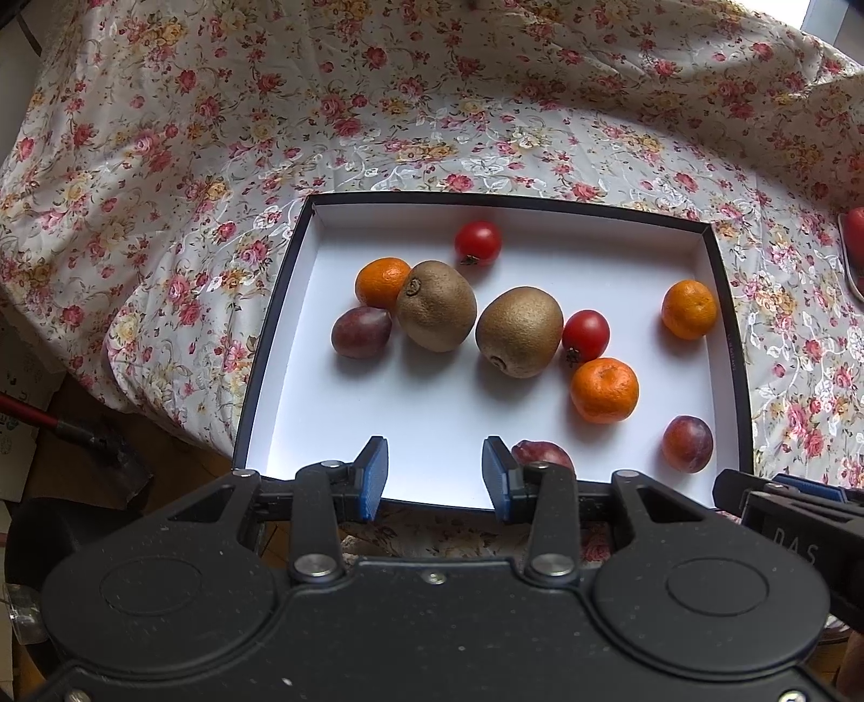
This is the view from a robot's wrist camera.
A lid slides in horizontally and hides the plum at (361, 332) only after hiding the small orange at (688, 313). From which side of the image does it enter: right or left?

right

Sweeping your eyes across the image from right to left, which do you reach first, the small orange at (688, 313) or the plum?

the small orange

